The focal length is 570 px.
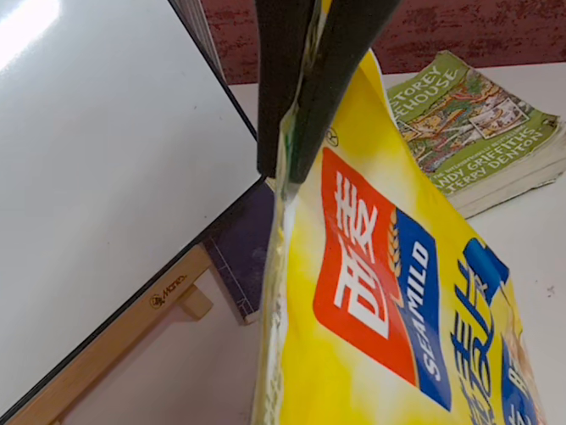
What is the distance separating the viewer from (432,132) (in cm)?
55.4

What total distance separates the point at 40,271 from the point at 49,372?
6.9 centimetres

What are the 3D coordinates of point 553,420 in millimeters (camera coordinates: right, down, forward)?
(158, 116, 343)

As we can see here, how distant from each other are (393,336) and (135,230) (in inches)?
12.46

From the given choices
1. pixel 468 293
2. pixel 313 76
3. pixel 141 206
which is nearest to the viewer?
pixel 313 76

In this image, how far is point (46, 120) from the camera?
426 millimetres

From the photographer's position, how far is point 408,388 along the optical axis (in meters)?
0.170

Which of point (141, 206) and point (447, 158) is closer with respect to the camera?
point (141, 206)

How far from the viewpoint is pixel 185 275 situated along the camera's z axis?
1.470 ft

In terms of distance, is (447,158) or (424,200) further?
(447,158)

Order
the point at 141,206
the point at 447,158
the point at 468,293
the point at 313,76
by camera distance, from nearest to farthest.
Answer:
1. the point at 313,76
2. the point at 468,293
3. the point at 141,206
4. the point at 447,158

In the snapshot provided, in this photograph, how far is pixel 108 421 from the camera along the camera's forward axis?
419mm

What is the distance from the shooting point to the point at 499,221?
0.483m

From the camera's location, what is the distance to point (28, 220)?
406mm

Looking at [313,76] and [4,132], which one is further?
[4,132]

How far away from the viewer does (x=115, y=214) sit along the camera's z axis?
0.444 meters

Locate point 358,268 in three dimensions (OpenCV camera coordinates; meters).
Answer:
(0.023, 0.017, 0.178)

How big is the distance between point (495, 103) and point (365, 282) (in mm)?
423

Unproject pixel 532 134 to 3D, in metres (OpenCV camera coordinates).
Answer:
(0.203, -0.058, 0.495)

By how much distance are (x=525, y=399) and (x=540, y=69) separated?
0.490 metres

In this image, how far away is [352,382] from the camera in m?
0.152

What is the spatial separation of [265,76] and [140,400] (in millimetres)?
346
